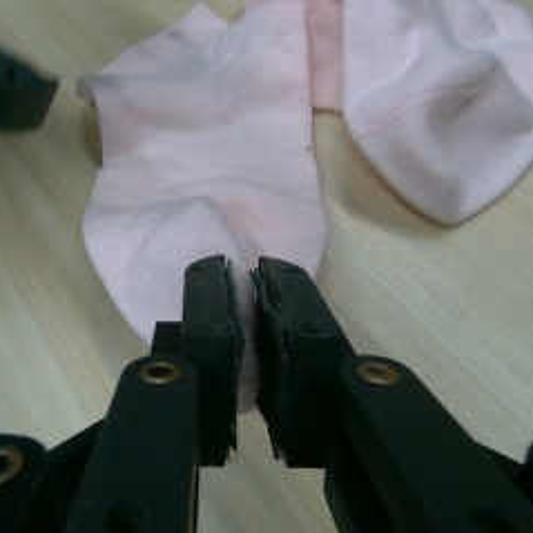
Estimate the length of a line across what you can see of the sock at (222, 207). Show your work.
Actual size ≈ 8.0 cm
Edge pixels: (84, 216), (320, 201)
Size in the image = sqrt((320 - 84)^2 + (216 - 201)^2) = 236 px
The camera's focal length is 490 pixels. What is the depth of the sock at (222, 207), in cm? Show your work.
Distance from the camera = focal length * actual size / size in the image = 490 * 8.0 / 236 = 16.6 cm
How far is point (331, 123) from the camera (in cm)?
17.9
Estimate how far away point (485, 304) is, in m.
0.138
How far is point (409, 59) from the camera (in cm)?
14.6
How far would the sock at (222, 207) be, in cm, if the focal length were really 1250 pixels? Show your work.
Distance from the camera = focal length * actual size / size in the image = 1250 * 8.0 / 236 = 42.4 cm
